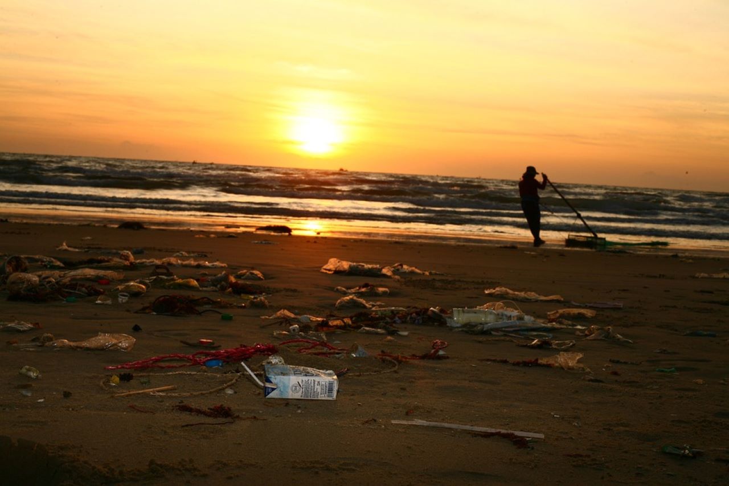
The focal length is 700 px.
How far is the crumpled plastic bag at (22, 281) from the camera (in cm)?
737.1
